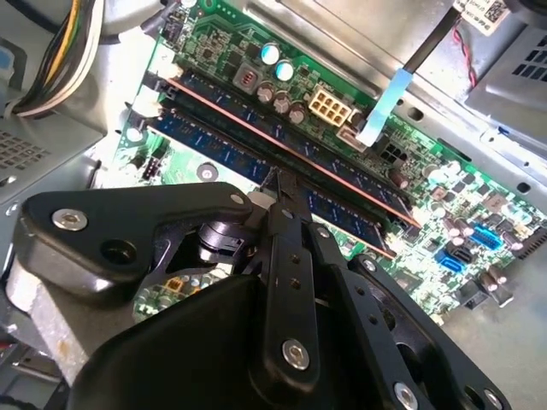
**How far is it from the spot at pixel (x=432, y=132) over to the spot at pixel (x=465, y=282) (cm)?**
10.8 centimeters

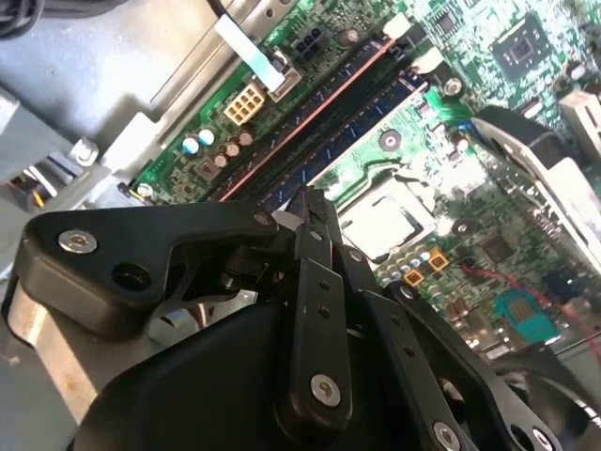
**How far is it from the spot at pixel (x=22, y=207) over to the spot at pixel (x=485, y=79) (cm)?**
25.3 centimeters

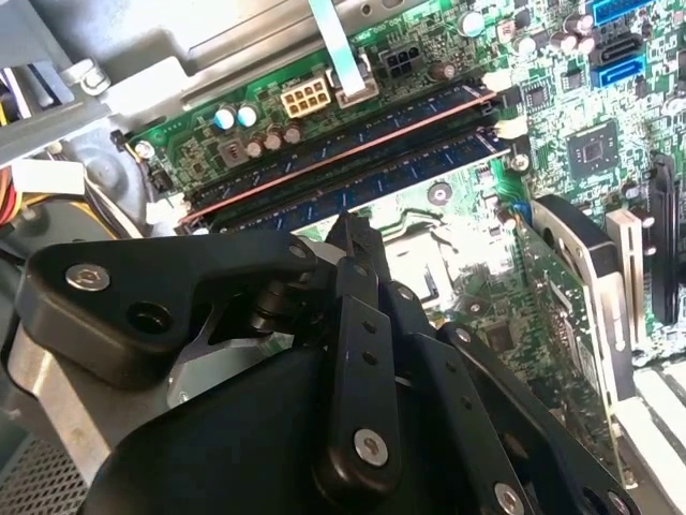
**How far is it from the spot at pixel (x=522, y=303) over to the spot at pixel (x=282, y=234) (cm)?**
17.9 centimeters

